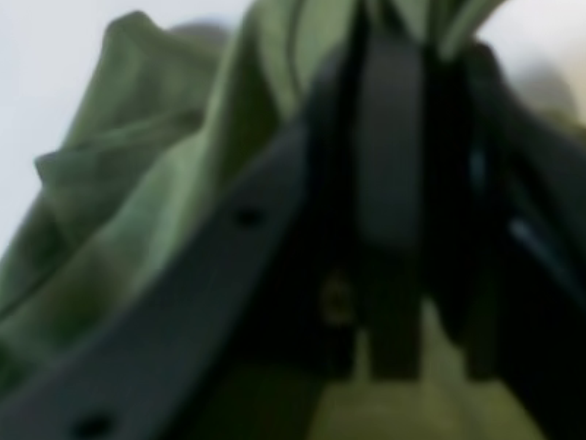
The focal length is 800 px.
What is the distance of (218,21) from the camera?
213 mm

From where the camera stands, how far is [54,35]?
0.732ft

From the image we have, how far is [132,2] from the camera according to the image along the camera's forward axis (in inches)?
8.58

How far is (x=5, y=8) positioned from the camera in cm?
22.6
